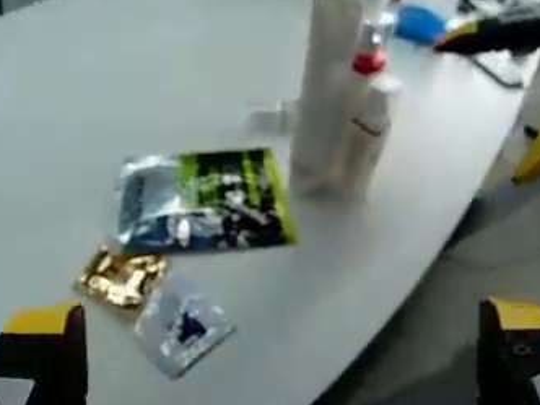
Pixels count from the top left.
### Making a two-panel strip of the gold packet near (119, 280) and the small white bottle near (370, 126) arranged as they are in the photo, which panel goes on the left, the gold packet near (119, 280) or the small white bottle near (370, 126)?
the gold packet

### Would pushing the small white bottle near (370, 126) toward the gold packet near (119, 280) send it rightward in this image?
no

